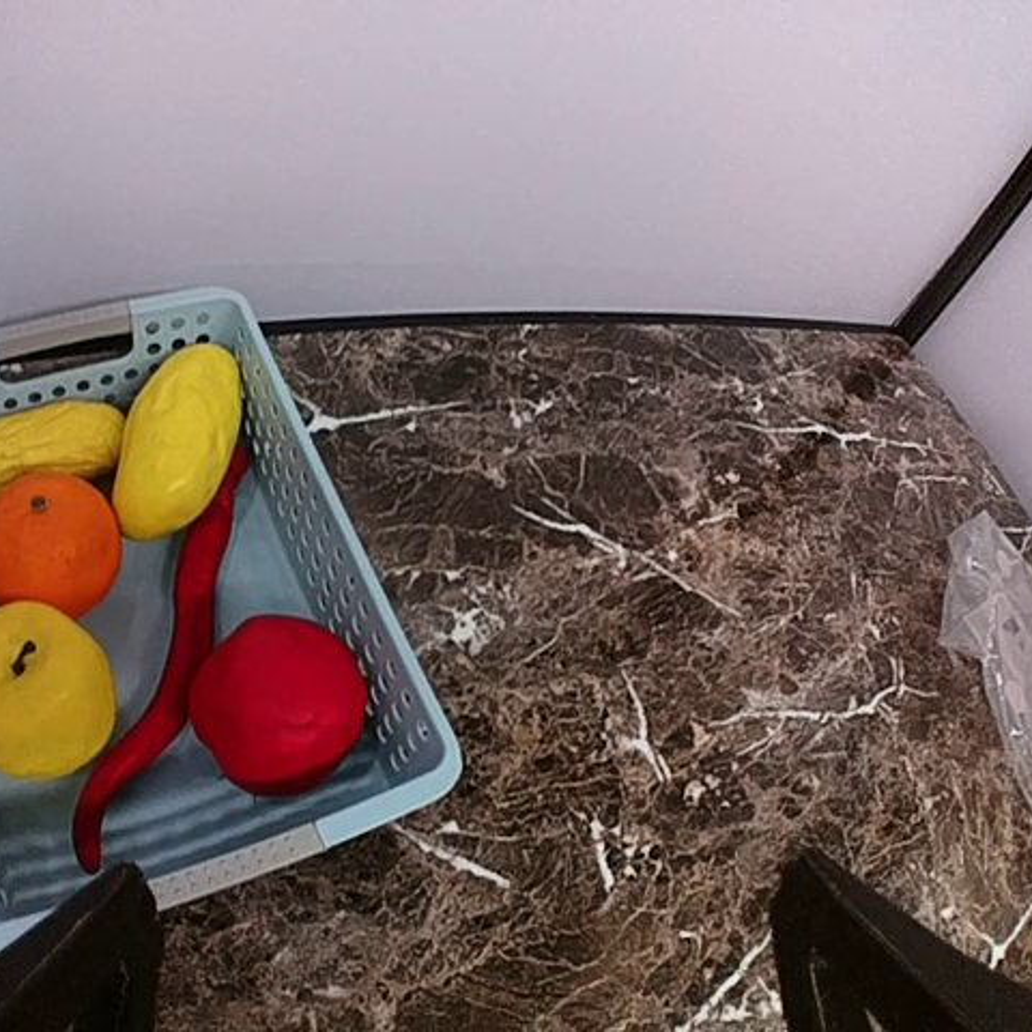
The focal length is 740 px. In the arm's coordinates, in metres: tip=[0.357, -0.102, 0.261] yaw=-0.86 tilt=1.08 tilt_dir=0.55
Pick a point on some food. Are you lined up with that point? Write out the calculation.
Food: pixel (29, 678)
Where the gripper would land if lowered straight down: (312, 964)
Error right in the image ~ -0.130 m
Error up in the image ~ 0.093 m
Image right, in the arm's axes = (cos(yaw), sin(yaw)) = (cos(-0.86), sin(-0.86)) = (0.652, -0.758)
Image up, in the arm's axes = (-sin(yaw), cos(yaw)) = (0.758, 0.652)
Move = error right * image right + error up * image up = -0.130 * (0.652, -0.758) + 0.093 * (0.758, 0.652) = (-0.014, 0.159) m
New position = tip + move = (0.357, -0.102) + (-0.014, 0.159) = (0.343, 0.057) m
Distance to move = sqrt((-0.014)**2 + 0.159**2) = 0.160 m
Lined up (within 0.02 m)? 0.160 >= 0.02, so no
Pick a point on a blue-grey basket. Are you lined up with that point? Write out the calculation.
Blue-grey basket: pixel (201, 837)
Where the gripper would land if lowered straight down: (312, 964)
Error right in the image ~ -0.054 m
Error up in the image ~ 0.053 m
Image right, in the arm's axes = (cos(yaw), sin(yaw)) = (cos(-0.86), sin(-0.86)) = (0.652, -0.758)
Image up, in the arm's axes = (-sin(yaw), cos(yaw)) = (0.758, 0.652)
Move = error right * image right + error up * image up = -0.054 * (0.652, -0.758) + 0.053 * (0.758, 0.652) = (0.005, 0.075) m
New position = tip + move = (0.357, -0.102) + (0.005, 0.075) = (0.362, -0.027) m
Distance to move = sqrt(0.005**2 + 0.075**2) = 0.075 m
Lined up (within 0.02 m)? 0.075 >= 0.02, so no
